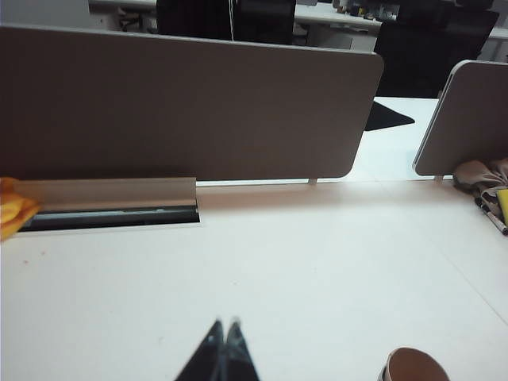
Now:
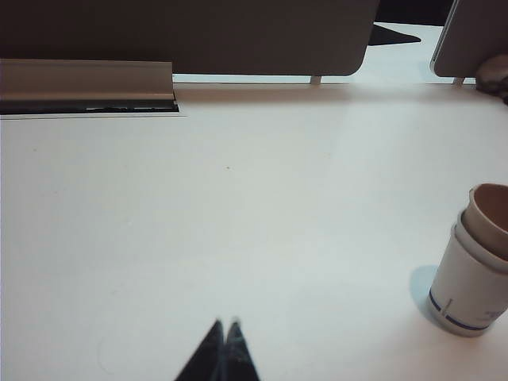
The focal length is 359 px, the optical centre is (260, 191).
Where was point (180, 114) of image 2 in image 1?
[200, 225]
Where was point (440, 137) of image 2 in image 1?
[409, 247]
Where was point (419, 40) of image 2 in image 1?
[413, 121]
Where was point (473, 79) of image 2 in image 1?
[451, 176]
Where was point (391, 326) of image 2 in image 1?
out of view
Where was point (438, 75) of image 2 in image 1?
[419, 174]
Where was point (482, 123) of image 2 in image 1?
[450, 229]
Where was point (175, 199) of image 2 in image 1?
[195, 317]
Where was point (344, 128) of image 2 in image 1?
[330, 237]
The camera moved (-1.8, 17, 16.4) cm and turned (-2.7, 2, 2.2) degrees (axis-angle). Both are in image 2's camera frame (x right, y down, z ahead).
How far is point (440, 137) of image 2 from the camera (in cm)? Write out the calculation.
Same point in image 1: (409, 247)
Lens distortion: small
Corrected for the turn = (409, 247) rotated by (2.7, -2, -2.2) degrees = (395, 224)
Shift in y = 224 - 137 = 87 px
Pixels from centre = 224 - 191 = 33 px
Depth = (focal length · move down - pixels from centre · move ahead) / shift = (359 · 17 - 33 · 16.4) / 87 = (6103 - 541.2) / 87 = 5561.8 / 87 = 63.9 cm
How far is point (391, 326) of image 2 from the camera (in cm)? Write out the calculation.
Same point in image 1: out of view, so can't triangulate
Estimated depth ≈ 31.4 cm
